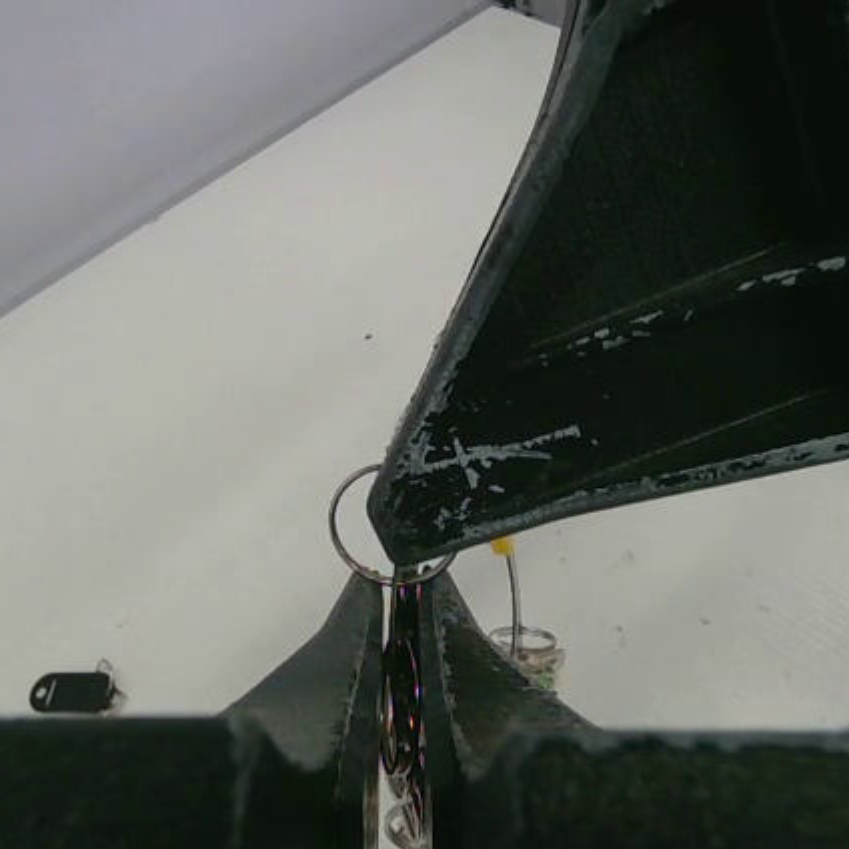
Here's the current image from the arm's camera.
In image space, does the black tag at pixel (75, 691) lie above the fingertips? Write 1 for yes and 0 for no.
0
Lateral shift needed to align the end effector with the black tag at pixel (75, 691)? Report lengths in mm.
177 left
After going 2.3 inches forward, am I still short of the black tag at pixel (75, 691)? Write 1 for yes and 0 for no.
1
